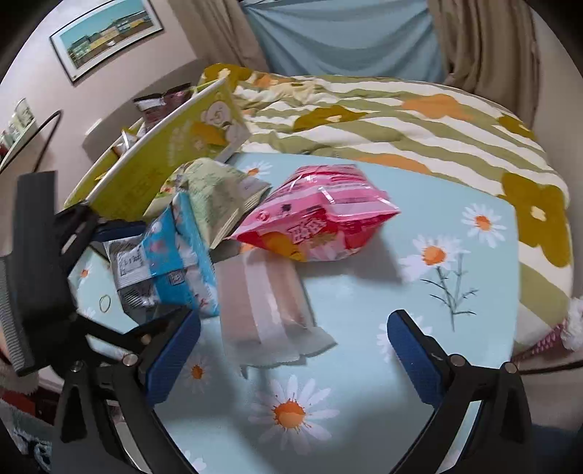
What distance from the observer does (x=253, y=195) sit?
0.24m

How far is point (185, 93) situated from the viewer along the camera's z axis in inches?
11.57

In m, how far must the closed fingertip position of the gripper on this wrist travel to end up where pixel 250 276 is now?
0.04

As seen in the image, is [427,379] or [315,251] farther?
[315,251]

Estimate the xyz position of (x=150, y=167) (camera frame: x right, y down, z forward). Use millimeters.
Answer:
(-166, -95, 212)

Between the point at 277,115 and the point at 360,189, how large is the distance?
0.86 meters

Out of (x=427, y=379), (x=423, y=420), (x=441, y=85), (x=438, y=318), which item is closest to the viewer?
(x=427, y=379)

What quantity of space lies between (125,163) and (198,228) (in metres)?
0.12

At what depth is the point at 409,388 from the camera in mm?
115

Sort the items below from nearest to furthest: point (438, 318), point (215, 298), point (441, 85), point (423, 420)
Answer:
point (423, 420)
point (438, 318)
point (215, 298)
point (441, 85)

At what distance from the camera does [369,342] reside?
14.2 centimetres

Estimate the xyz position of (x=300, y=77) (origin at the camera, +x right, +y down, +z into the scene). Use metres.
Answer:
(0.050, -1.037, 1.068)

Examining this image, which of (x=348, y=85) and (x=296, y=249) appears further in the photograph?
(x=348, y=85)

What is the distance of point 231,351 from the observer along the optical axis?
0.14 m

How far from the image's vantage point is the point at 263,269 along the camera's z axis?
0.16m

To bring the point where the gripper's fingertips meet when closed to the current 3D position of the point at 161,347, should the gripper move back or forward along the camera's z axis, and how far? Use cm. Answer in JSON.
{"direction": "back", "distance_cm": 5.8}

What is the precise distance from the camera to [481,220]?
0.16 metres

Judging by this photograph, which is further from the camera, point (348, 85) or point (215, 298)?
point (348, 85)

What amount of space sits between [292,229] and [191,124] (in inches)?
8.54

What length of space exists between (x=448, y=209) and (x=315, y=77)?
1.32m

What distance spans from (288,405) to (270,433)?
2.7 centimetres

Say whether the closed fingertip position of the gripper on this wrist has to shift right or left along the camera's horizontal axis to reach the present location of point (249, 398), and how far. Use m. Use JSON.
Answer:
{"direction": "left", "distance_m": 0.033}

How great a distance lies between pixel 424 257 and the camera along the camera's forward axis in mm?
164

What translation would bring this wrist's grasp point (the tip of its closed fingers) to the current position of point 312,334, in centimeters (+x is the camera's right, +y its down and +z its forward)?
(1.2, 1.9, 0.7)

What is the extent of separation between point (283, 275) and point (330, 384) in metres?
0.09

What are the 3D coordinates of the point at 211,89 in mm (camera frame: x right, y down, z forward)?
(-113, -221, 241)

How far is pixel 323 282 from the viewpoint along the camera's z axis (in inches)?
7.09
